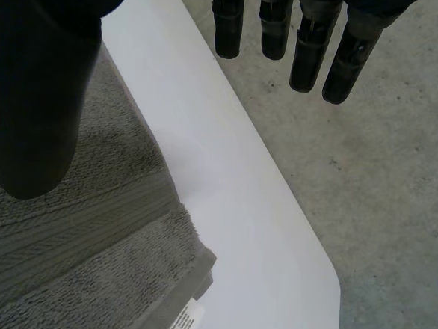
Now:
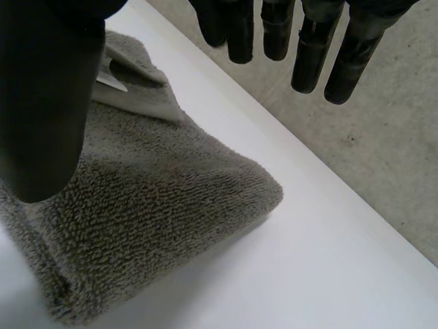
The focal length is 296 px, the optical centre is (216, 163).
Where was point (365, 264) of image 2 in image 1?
[227, 196]
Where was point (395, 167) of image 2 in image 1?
[301, 122]
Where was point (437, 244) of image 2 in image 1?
[313, 198]
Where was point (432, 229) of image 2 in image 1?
[313, 184]
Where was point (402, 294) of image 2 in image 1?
[253, 227]
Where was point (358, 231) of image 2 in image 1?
[239, 168]
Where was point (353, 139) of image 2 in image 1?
[272, 85]
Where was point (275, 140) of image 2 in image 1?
[190, 63]
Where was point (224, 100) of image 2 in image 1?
[147, 3]
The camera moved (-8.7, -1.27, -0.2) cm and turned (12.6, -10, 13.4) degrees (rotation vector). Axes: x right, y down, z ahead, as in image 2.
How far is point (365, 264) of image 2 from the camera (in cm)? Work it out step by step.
Match in image 1: (227, 196)
Lens distortion: small
Corrected for the turn = (227, 196) rotated by (-12.6, 10, -13.4) degrees = (297, 256)
Disparity in x = 297 - 365 = -68 px
Pixels from centre = 297 - 216 = 81 px
Depth = (focal length * move right - pixels from centre * move ahead) / disparity = (296 * (-8.7) - 81 * (-0.2)) / (-68) = (-2575.2 - (-16.2)) / (-68) = -2559 / (-68) = 37.6 cm
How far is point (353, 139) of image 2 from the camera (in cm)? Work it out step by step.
Match in image 1: (272, 85)
Lens distortion: small
Corrected for the turn = (272, 85) rotated by (-12.6, 10, -13.4) degrees = (312, 133)
Disparity in x = 312 - 353 = -41 px
Pixels from centre = 312 - 216 = 96 px
Depth = (focal length * move right - pixels from centre * move ahead) / disparity = (296 * (-8.7) - 96 * (-0.2)) / (-41) = (-2575.2 - (-19.2)) / (-41) = -2556 / (-41) = 62.3 cm
